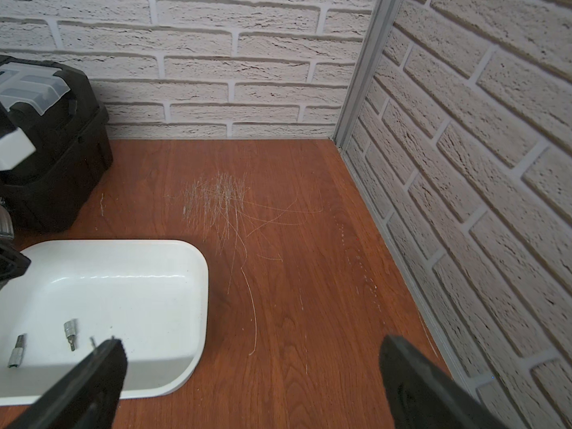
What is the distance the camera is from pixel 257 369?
341mm

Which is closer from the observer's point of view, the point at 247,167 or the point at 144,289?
the point at 144,289

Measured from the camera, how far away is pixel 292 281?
0.42 m

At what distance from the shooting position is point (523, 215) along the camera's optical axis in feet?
1.12

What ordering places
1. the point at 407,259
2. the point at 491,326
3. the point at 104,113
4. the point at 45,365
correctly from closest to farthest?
the point at 45,365
the point at 491,326
the point at 104,113
the point at 407,259

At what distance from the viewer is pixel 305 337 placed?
37.7cm

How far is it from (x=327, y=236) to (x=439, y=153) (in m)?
0.21

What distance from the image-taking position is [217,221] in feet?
1.53

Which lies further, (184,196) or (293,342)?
(184,196)

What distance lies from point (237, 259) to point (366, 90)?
1.458ft

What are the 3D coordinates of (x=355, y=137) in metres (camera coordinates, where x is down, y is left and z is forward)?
(-0.176, -0.163, 0.670)

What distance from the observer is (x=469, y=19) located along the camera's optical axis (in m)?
0.38

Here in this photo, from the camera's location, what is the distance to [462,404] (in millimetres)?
73

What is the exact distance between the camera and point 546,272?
326mm

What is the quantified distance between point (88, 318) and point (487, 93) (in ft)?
1.88

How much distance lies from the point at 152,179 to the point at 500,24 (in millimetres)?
556

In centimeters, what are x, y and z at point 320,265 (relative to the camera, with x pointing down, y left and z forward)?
(7.5, -5.3, 45.2)

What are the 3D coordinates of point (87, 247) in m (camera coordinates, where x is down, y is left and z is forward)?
(0.041, 0.264, 0.334)

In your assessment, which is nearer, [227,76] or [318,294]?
[318,294]

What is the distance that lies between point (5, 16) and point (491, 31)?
2.397 ft

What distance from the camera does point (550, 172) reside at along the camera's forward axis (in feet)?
1.03

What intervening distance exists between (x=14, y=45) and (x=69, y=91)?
7.99 inches

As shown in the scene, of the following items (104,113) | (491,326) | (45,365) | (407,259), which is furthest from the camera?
(407,259)
